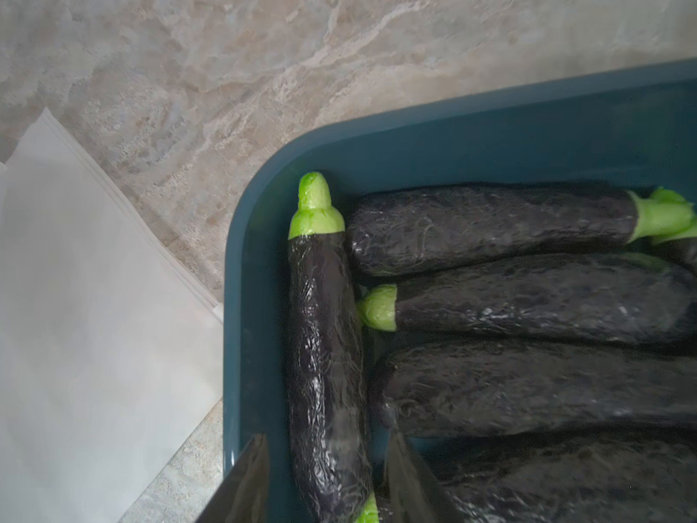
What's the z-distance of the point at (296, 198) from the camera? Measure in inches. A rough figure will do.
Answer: 6 inches.
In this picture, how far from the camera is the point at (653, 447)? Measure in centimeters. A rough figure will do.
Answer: 13 centimeters.
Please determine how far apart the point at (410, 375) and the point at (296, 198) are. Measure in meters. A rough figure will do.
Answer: 0.10 meters.
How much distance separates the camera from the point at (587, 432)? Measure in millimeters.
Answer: 134 millimeters.
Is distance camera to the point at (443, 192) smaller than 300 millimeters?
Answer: Yes.
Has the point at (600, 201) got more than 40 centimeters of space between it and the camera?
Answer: No.
